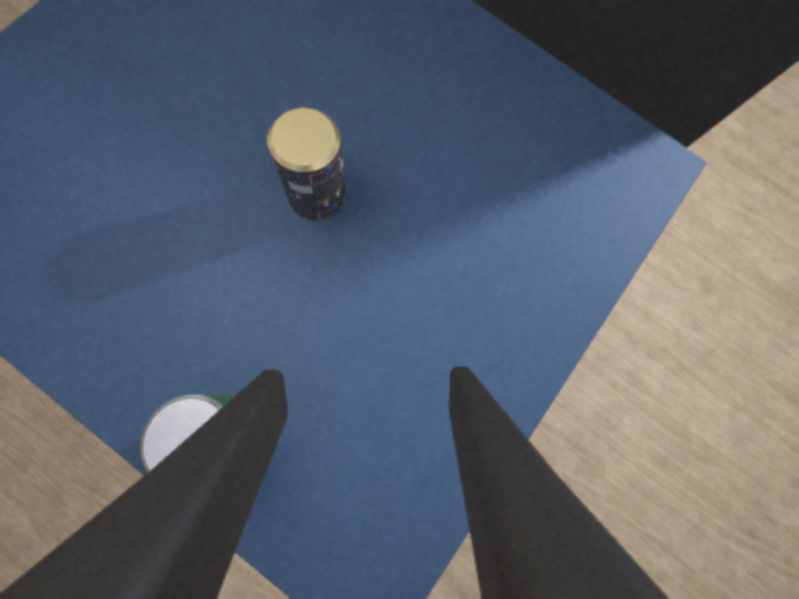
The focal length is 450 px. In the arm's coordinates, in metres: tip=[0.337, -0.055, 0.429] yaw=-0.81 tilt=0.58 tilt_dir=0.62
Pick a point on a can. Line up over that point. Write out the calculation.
Can: pixel (309, 161)
Spot straight below the gripper: (364, 398)
Gap right in the image ≈ -0.049 m
Gap up in the image ≈ 0.210 m
Image right, in the arm's axes = (cos(yaw), sin(yaw)) = (cos(-0.81), sin(-0.81)) = (0.689, -0.724)
Image up, in the arm's axes = (-sin(yaw), cos(yaw)) = (0.724, 0.689)
Move = gap right × image right + gap up × image up = -0.049 × (0.689, -0.724) + 0.210 × (0.724, 0.689) = (0.118, 0.180) m
Goal = tip + move = (0.337, -0.055) + (0.118, 0.180) = (0.455, 0.125) m
Length of the move = √(0.118² + 0.180²) = 0.215 m
Already lined up (within 0.02 m)? 0.215 ≥ 0.02, so no
